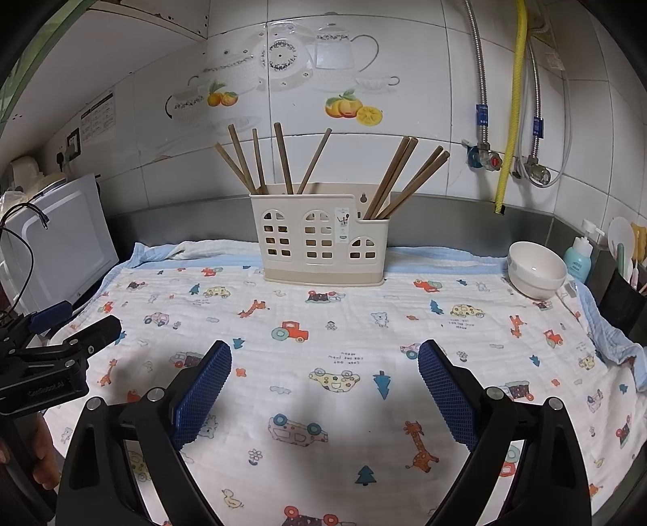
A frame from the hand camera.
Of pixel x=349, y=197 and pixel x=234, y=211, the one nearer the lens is pixel x=349, y=197.
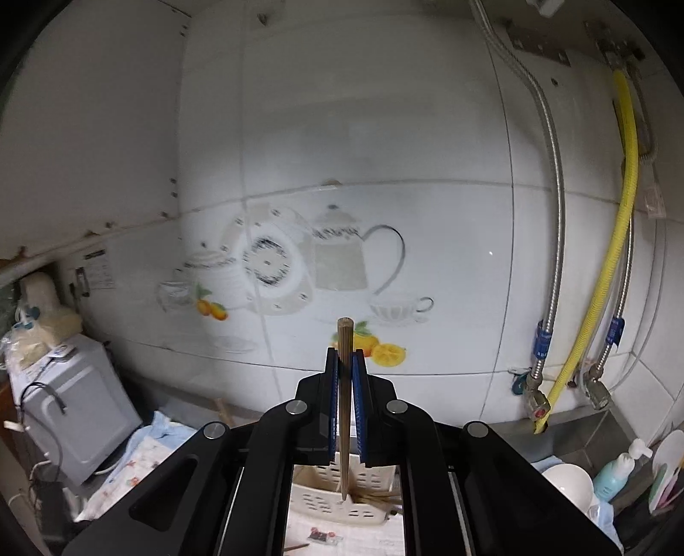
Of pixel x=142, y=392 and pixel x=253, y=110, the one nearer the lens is pixel x=253, y=110.
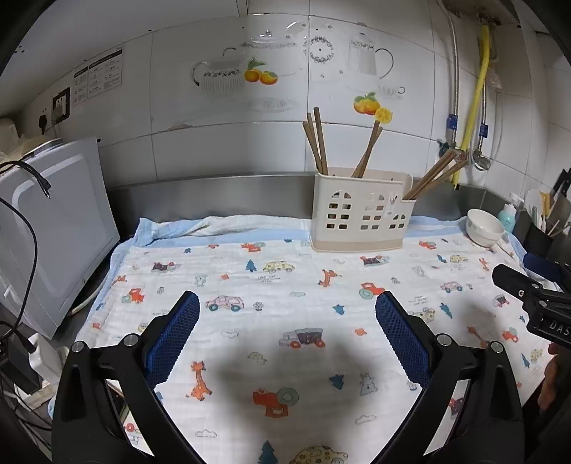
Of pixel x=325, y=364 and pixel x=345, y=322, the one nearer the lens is pixel x=325, y=364.
